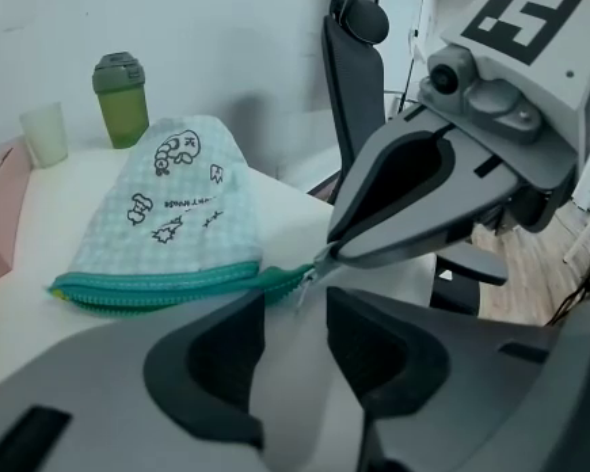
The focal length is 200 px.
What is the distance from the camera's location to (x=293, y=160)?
1140 millimetres

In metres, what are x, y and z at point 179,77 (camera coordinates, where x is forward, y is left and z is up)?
(0.430, 0.344, 0.442)

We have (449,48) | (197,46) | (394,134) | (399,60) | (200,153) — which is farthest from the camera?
(399,60)

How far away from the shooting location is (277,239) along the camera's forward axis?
162 millimetres

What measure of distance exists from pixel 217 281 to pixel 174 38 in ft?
2.144

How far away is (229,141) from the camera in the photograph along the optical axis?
189mm

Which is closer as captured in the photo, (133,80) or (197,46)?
(133,80)

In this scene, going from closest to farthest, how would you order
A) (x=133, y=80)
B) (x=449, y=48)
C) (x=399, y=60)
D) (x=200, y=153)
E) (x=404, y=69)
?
(x=449, y=48), (x=200, y=153), (x=133, y=80), (x=399, y=60), (x=404, y=69)

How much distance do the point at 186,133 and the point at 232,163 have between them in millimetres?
54

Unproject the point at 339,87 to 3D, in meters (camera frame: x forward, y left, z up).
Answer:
(0.310, -0.086, 0.274)

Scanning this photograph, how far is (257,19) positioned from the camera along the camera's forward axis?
459 mm

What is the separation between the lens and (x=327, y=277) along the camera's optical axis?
0.468ft

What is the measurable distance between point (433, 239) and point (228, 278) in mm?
119

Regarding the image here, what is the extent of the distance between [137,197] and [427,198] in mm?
196

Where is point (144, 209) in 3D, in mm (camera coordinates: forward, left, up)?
(138, 117, 16)

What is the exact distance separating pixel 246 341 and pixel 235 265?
0.050m

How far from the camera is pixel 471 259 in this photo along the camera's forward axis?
32.3 centimetres

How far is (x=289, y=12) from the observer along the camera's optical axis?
51.5 centimetres

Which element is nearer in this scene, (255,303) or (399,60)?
(255,303)

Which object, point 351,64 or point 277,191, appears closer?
point 277,191

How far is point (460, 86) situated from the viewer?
0.069 metres

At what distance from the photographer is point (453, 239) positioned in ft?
0.291

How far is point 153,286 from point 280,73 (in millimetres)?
919
